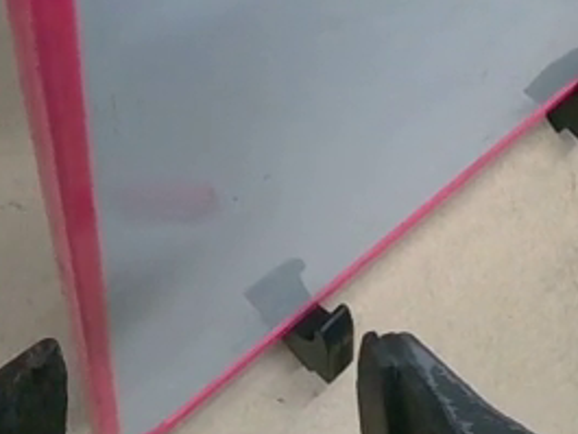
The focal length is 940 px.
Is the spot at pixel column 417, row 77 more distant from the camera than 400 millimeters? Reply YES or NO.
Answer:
NO
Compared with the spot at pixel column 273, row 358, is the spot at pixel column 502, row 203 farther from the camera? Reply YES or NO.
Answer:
YES
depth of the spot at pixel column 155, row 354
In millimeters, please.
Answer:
approximately 225 millimeters
